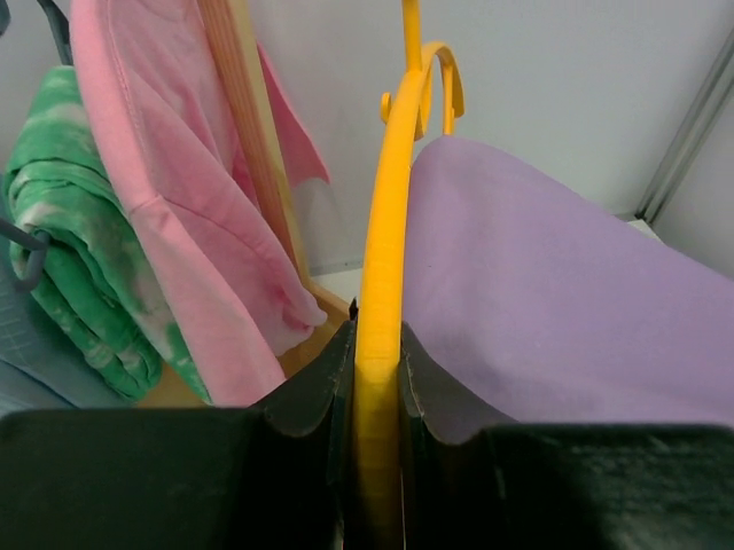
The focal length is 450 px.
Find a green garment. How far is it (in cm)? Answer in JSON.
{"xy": [80, 264], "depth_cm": 28.0}
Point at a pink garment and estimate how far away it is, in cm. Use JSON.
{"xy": [173, 195], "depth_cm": 21.1}
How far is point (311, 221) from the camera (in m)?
0.707
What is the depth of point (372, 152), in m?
0.636
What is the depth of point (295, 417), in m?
0.075
